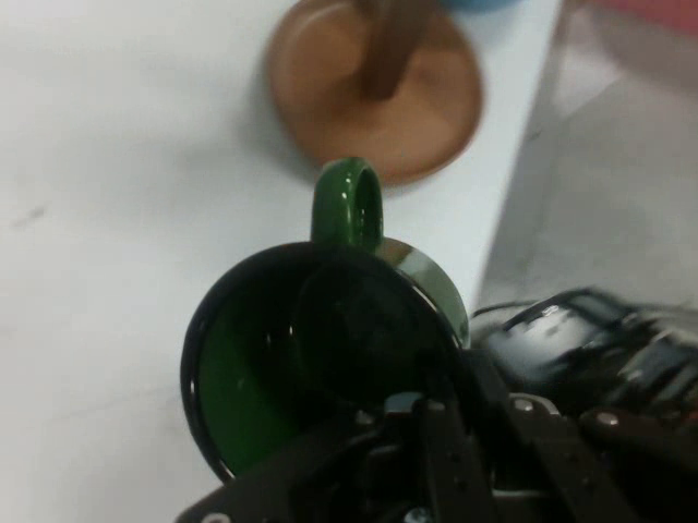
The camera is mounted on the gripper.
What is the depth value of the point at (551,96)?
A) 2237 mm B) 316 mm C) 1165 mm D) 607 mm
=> C
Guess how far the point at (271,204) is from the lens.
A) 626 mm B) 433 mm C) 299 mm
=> B
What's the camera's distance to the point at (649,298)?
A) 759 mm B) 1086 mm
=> B
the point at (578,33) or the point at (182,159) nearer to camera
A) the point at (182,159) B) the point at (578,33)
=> A
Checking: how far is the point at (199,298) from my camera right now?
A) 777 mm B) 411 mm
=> B
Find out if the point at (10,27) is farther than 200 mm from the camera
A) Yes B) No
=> A
